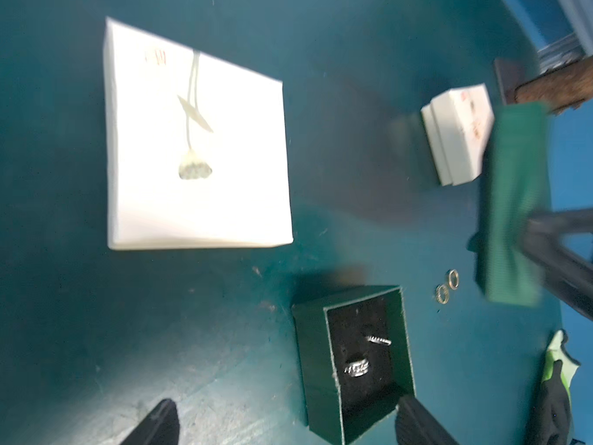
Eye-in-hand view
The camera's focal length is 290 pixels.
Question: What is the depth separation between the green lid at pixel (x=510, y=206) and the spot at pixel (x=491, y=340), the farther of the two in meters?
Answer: About 0.230 m

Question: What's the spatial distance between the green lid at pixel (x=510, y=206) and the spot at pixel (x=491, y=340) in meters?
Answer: About 0.306 m

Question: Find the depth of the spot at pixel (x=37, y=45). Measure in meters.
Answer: About 0.133 m

